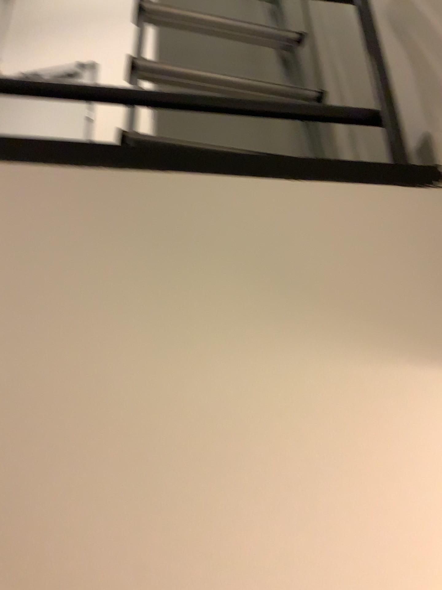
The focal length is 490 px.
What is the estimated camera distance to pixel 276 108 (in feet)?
3.11

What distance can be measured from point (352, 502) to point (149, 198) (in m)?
0.51

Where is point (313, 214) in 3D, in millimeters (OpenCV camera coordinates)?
(152, -121, 802)

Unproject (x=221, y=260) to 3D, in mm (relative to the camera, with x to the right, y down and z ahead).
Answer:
(1, -42, 733)

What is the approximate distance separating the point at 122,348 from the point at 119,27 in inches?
140

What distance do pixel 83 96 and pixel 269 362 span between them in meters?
0.60

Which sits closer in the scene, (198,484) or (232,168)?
(198,484)

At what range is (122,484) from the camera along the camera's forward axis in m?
0.59

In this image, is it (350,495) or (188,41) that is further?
(188,41)

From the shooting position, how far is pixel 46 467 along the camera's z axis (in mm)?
578

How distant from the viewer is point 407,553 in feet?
1.98

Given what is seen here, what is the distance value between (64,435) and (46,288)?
199 millimetres

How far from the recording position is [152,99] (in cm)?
90

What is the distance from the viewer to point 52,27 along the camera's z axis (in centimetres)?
373

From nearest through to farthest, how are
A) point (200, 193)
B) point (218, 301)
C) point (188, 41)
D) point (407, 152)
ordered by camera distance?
point (218, 301) < point (200, 193) < point (407, 152) < point (188, 41)

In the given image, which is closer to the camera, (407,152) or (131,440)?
(131,440)

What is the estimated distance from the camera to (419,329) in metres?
0.73

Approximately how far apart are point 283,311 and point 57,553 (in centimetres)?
41

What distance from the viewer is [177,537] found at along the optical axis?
569mm

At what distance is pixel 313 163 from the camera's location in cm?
87

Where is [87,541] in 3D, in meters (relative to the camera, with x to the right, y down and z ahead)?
(-0.15, 0.28, 0.55)

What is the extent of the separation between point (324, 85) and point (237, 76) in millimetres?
282

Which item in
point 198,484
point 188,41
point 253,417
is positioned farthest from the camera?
point 188,41
